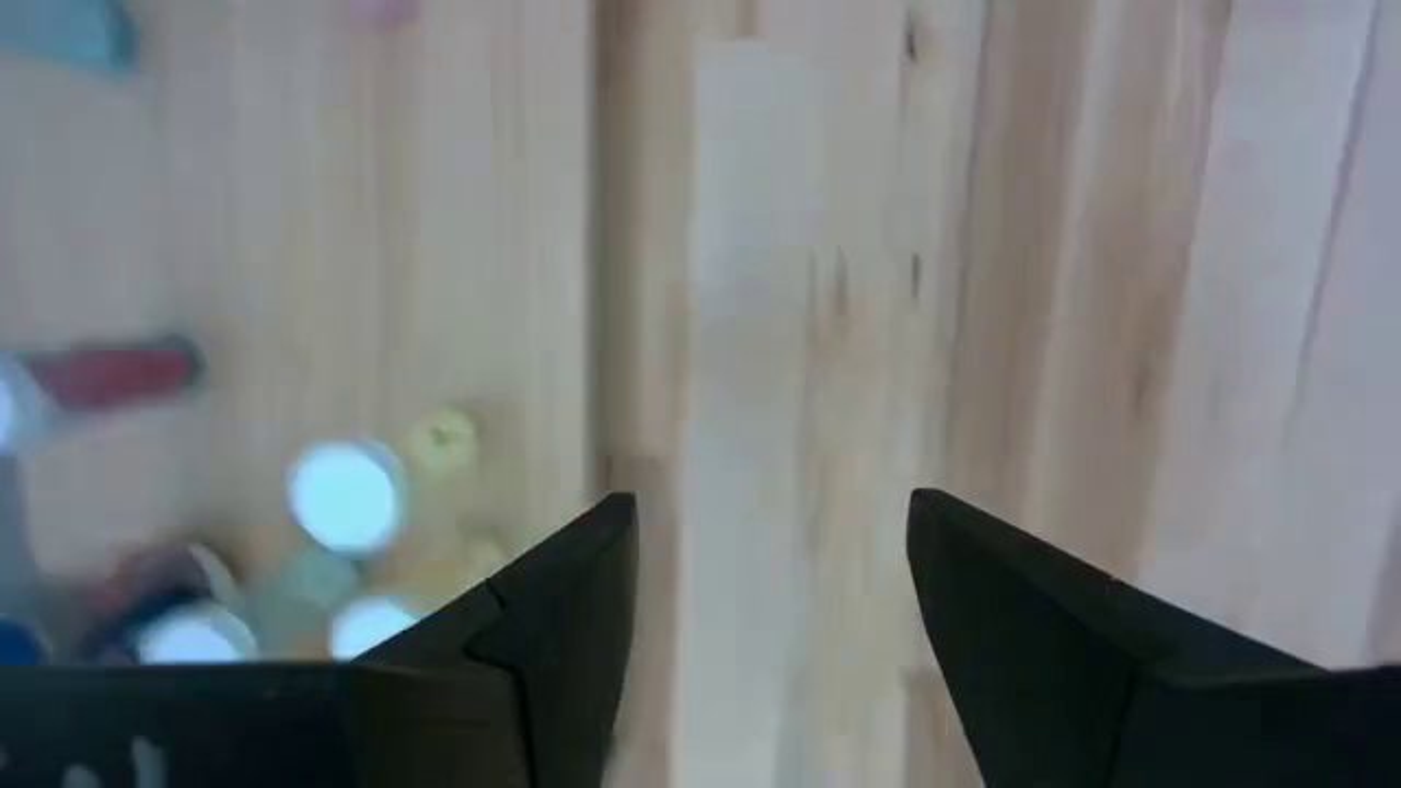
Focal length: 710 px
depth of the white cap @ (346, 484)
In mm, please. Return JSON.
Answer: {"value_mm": 167}
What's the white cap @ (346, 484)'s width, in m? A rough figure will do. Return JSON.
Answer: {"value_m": 0.03}
